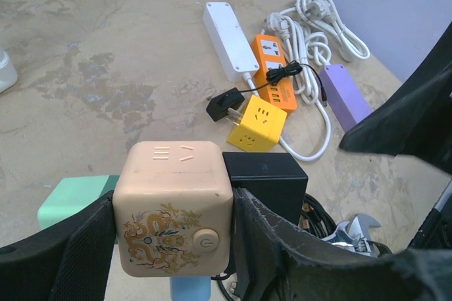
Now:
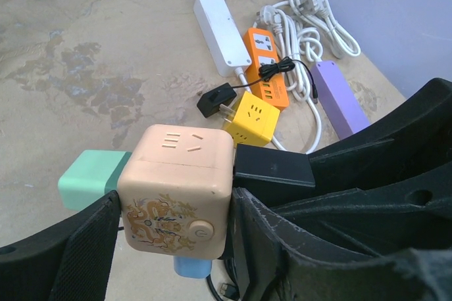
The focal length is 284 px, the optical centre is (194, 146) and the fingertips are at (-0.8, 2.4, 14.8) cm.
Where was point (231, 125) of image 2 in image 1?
[238, 128]
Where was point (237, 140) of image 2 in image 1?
[240, 144]
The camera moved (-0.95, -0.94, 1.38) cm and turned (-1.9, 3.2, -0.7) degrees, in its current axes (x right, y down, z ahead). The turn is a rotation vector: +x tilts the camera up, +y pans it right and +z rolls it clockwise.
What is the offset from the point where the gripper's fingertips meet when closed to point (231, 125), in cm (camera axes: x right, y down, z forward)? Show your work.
In image 1: (238, 128)
Lens distortion: small
With the camera's turn undone = (238, 128) rotated by (1.9, -3.2, 0.7) degrees = (222, 119)
Disparity in x = 222 - 231 = -9 px, too small to triangulate
Estimated depth ~ 37.7 cm
Right of the camera = (x - centre x) * depth / focal length = (231 - 194) * 37.7 / 284 = 4.9 cm
Down from the camera = (y - centre y) * depth / focal length = (125 - 146) * 37.7 / 284 = -2.8 cm
From the fingertips = (right, down, depth) - fingertips = (4.9, -2.8, 37.7) - (-0.8, 2.4, 14.8) = (5.7, -5.2, 22.9) cm
Would the fingertips close on that exact spot? no
